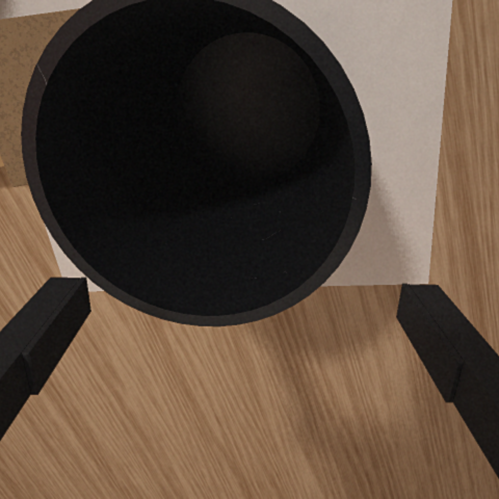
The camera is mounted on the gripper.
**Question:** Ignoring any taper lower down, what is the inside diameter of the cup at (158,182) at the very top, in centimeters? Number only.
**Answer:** 9

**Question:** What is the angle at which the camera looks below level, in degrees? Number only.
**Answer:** 63

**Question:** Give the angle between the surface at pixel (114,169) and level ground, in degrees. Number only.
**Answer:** 89

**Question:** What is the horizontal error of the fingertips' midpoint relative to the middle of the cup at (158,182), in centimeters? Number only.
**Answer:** 3

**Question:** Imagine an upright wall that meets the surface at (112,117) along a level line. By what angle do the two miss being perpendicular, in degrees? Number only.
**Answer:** 88

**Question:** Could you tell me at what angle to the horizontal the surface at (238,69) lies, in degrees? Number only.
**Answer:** 0

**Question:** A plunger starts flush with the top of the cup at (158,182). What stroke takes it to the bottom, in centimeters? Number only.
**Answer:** 12

